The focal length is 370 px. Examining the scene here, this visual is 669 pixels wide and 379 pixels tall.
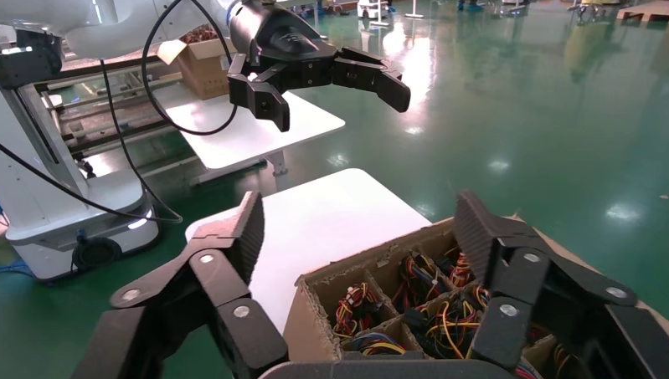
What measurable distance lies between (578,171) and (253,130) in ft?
6.228

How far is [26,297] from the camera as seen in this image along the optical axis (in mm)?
1580

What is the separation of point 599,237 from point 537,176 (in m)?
0.526

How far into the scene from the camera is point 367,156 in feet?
7.937

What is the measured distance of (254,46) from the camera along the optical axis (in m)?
0.338

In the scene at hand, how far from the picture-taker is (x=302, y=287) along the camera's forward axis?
45.4cm

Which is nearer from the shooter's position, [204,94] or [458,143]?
[204,94]

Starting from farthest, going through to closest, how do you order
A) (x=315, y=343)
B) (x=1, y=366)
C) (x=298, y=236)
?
(x=1, y=366) → (x=298, y=236) → (x=315, y=343)

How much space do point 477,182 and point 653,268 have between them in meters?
0.866

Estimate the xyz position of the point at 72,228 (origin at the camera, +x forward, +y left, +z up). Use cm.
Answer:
(154.4, 111.8, -16.8)

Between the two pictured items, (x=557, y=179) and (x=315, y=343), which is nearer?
(x=315, y=343)

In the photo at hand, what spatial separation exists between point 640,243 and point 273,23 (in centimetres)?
196.5

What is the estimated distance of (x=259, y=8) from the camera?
377 millimetres

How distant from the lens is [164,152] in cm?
254.9

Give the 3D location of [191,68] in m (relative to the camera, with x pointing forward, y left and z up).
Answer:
(1.702, 0.671, 0.569)

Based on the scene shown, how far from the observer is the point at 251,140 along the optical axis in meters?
1.311

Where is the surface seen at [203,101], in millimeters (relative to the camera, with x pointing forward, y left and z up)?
(1702, 615, 411)

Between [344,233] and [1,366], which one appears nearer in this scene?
[344,233]

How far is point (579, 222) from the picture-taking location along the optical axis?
69.71 inches

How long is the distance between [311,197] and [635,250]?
1524 mm

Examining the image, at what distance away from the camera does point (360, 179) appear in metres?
1.081

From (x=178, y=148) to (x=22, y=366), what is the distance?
158.8 centimetres

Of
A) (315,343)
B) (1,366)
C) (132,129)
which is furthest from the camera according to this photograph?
(132,129)
